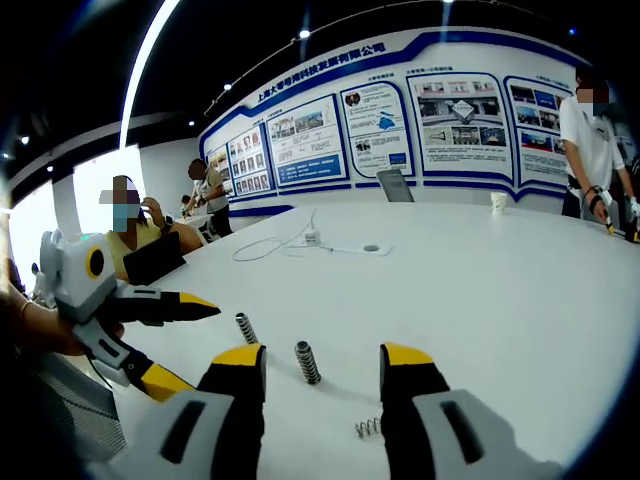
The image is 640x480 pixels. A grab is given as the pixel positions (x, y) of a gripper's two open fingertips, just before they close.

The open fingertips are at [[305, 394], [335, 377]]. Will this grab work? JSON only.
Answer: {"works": false, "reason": "misses"}

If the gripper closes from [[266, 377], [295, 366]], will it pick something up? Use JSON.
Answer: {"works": false, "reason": "finger_hits_object"}

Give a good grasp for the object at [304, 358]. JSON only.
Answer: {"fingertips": [[285, 359], [334, 370]]}

